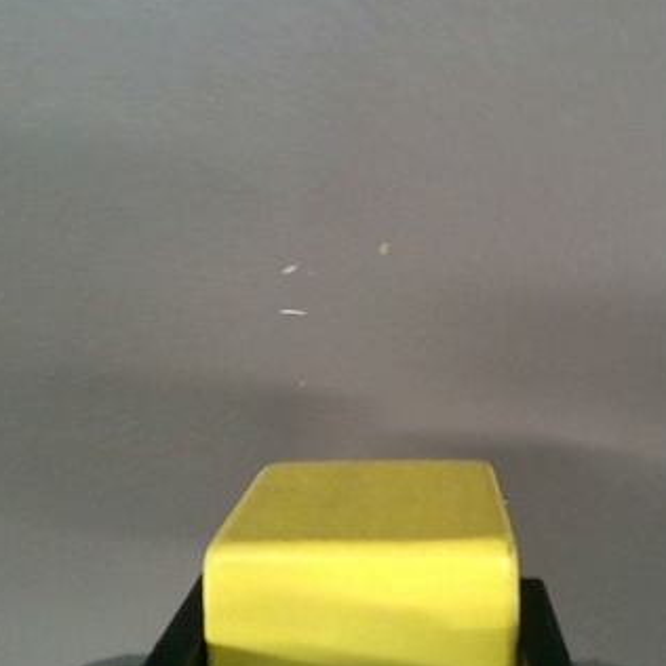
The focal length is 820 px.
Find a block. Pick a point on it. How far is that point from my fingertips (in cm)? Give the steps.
Where the fingertips would meet: at (377, 622), depth ≈ 16.4 cm
Block: at (365, 627), depth ≈ 12.9 cm
Ahead = object depth − fingertip depth = 12.9 − 16.4 = -3.5 cm
Right of the fingertips ≈ 0.0 cm
Down from the fingertips ≈ -1.2 cm
Total distance = √(ahead² + right² + down²) = √((-3.5)² + 0.0² + (-1.2)²) = 3.7 cm
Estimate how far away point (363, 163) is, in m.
0.222
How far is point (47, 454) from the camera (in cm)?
24.9
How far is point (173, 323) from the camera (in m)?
0.236
